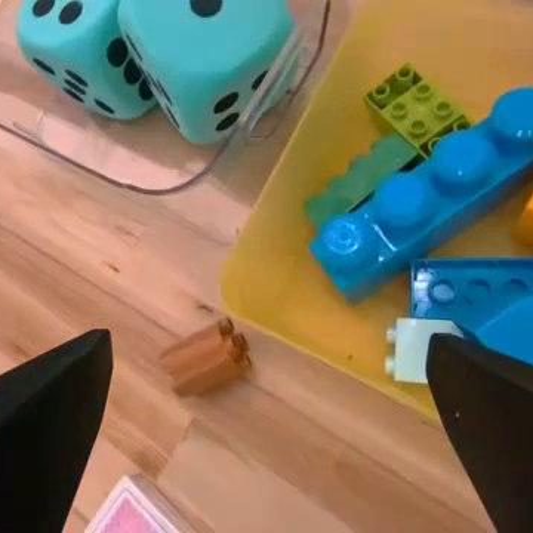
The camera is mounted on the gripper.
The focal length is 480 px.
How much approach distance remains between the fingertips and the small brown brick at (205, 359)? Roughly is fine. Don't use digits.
thirteen centimetres
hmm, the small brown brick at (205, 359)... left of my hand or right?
left
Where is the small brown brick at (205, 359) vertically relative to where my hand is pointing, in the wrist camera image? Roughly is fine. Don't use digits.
down by eight centimetres
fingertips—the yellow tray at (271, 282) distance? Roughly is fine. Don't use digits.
sixteen centimetres
